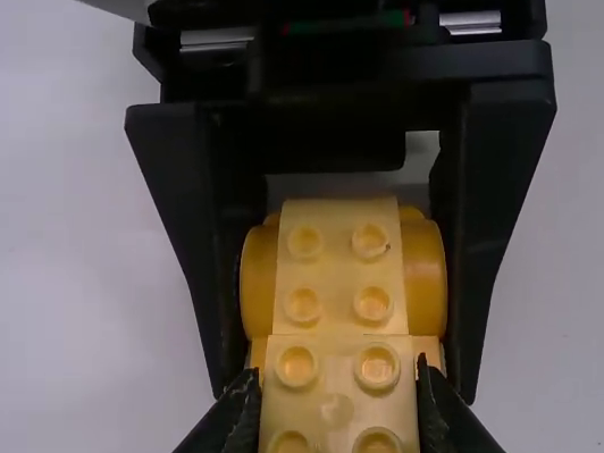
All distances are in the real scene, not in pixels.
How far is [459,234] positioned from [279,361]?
50 millimetres

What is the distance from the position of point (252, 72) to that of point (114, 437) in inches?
4.35

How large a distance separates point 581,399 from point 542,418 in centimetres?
1.4

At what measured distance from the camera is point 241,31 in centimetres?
10.7

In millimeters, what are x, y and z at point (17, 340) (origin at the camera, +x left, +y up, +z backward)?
(93, -37, -149)

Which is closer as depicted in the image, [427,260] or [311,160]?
[427,260]

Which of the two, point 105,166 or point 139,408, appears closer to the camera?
point 139,408

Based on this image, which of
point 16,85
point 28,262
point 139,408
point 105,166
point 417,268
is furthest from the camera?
point 16,85

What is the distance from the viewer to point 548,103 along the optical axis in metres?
0.091

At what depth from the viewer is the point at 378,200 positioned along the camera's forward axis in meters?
0.119

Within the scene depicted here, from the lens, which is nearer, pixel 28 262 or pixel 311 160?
pixel 311 160

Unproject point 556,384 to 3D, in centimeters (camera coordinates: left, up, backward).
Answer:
(-7.6, -4.7, -12.7)

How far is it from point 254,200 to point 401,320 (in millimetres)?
61

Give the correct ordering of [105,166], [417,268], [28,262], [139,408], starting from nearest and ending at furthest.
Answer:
1. [417,268]
2. [139,408]
3. [28,262]
4. [105,166]

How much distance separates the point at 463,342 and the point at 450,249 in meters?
0.023

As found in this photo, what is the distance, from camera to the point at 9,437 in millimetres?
134

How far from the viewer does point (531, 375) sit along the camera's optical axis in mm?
129

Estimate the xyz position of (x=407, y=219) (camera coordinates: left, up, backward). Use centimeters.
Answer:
(-2.9, 0.2, -11.9)

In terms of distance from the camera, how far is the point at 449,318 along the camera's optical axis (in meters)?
0.109

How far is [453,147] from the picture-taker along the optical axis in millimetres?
104

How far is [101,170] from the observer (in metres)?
0.183

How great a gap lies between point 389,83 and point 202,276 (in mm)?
65

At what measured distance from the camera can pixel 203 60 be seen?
11.2cm
